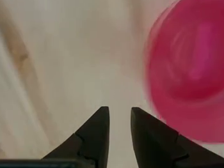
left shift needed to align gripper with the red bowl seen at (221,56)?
No.
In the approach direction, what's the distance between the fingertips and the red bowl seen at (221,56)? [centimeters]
Approximately 8.3 cm.
